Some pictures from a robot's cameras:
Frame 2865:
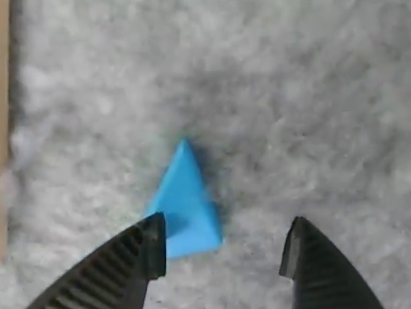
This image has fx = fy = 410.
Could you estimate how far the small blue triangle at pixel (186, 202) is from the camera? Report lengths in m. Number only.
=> 0.122
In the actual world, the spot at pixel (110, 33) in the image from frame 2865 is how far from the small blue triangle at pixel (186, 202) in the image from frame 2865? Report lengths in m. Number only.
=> 0.052
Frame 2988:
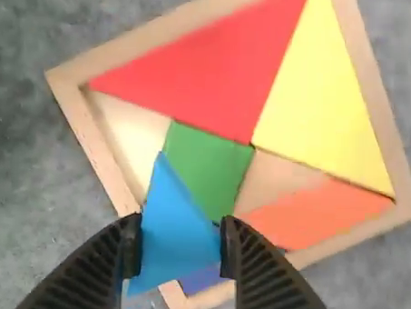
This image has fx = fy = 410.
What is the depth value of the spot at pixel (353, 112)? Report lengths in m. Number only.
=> 0.169
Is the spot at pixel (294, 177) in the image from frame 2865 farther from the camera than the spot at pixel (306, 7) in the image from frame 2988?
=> no
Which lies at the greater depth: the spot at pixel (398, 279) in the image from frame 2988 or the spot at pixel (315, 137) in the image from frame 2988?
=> spot at pixel (398, 279) in the image from frame 2988
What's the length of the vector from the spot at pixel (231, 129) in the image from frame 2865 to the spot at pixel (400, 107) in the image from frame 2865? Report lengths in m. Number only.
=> 0.045
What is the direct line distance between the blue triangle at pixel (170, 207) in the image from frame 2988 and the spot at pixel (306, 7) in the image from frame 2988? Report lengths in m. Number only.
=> 0.094
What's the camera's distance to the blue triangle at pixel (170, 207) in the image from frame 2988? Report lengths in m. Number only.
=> 0.121
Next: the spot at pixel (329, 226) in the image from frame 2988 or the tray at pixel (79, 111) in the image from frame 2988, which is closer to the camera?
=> tray at pixel (79, 111) in the image from frame 2988
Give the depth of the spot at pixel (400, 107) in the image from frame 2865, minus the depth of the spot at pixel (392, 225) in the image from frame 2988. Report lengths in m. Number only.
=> -0.071
